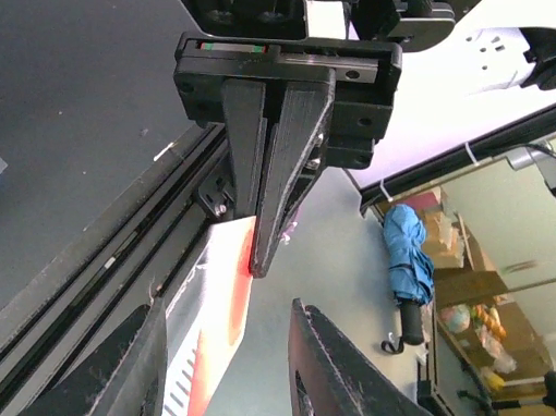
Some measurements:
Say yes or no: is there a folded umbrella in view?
Yes, a folded umbrella is on the right side of the photo.
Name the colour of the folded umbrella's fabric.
Blue
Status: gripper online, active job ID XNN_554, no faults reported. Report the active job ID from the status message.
The active job ID is XNN_554.
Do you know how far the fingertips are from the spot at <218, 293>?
Approximately 1.8 inches
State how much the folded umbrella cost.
The photo doesn't show what the umbrella cost, so I can't tell.
